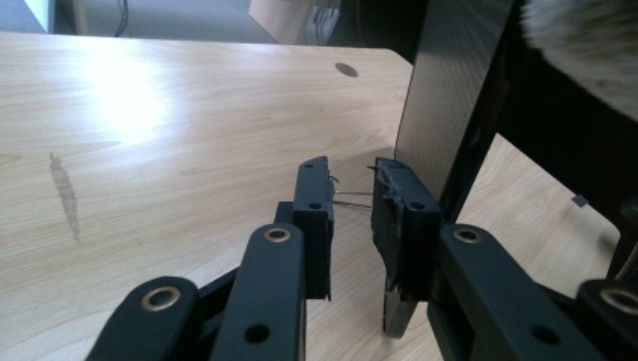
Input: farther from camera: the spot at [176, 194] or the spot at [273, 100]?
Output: the spot at [273, 100]
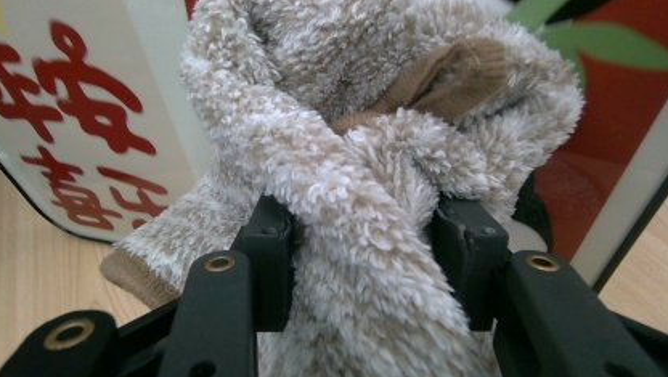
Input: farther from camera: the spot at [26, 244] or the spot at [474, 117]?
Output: the spot at [26, 244]
